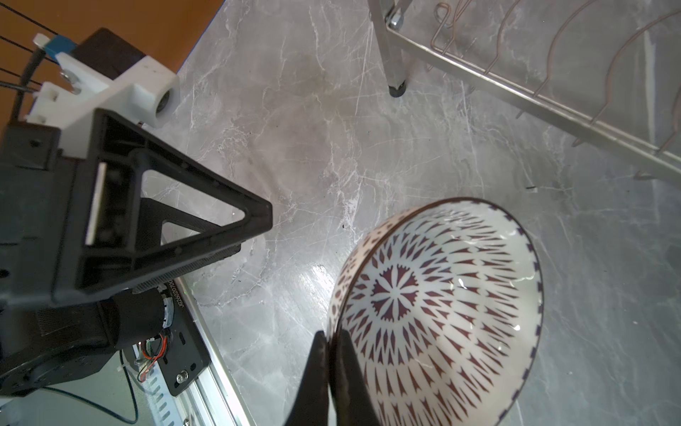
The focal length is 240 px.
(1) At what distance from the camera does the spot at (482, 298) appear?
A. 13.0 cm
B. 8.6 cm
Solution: A. 13.0 cm
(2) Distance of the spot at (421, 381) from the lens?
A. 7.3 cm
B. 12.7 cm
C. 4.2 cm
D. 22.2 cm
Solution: B. 12.7 cm
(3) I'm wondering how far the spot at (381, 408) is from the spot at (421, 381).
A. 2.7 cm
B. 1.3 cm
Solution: A. 2.7 cm
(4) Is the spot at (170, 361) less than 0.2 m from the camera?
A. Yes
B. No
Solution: B. No
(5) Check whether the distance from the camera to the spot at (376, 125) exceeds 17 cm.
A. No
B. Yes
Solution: B. Yes
